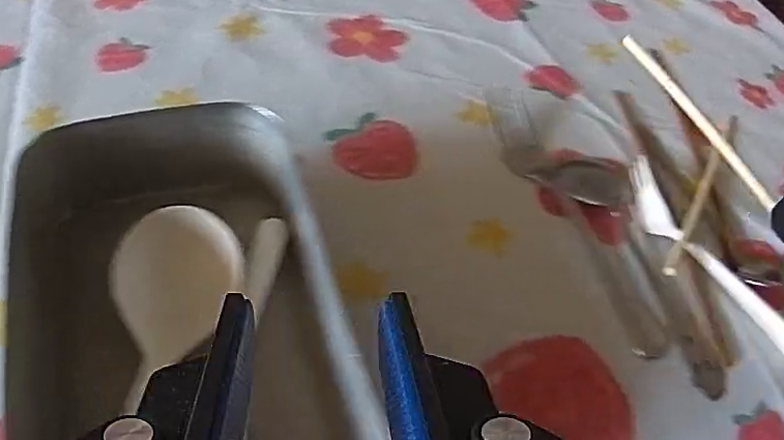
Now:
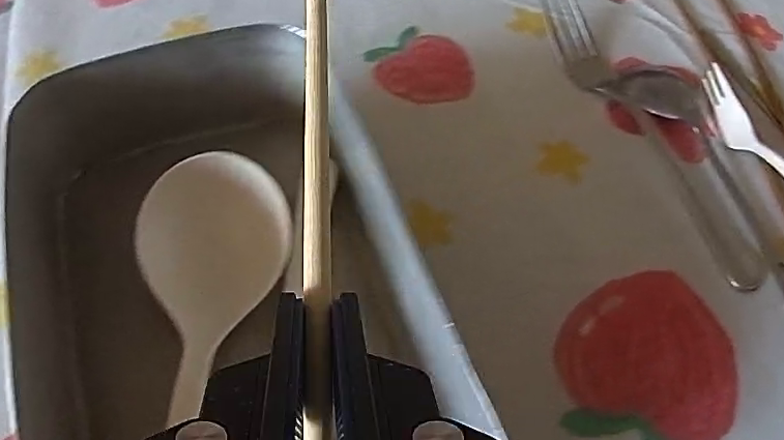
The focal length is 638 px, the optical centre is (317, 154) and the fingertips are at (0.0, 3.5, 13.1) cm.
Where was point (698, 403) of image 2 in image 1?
out of view
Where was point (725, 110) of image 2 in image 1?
[646, 198]
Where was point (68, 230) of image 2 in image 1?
[57, 261]
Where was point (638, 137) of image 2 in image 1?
[563, 219]
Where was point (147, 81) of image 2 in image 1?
[136, 141]
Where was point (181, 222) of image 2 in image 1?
[153, 263]
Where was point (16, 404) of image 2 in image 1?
[3, 405]
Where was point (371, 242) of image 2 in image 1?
[308, 294]
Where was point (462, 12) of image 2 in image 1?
[417, 101]
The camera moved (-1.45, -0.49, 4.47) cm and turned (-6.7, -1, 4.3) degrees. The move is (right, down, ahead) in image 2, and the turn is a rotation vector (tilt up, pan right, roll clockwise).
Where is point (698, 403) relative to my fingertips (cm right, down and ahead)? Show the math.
Match in image 1: out of view, so can't triangulate
Depth ≈ 19.4 cm
Right of the camera ≈ 14.2 cm
Down from the camera ≈ 9.3 cm
From the fingertips = (right, down, depth) - fingertips = (14.2, 9.3, 19.4) - (0.0, 3.5, 13.1) = (14.2, 5.8, 6.3) cm
If I closed now, would that point be between the fingertips? no
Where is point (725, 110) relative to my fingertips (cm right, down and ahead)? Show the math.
Match in image 1: (646, 198)
Lens distortion: too large to triangulate
Depth ≈ 26.4 cm
Right of the camera ≈ 19.8 cm
Down from the camera ≈ -2.2 cm
From the fingertips = (right, down, depth) - fingertips = (19.8, -2.2, 26.4) - (0.0, 3.5, 13.1) = (19.8, -5.7, 13.3) cm
If I closed now, would that point be between the fingertips? no
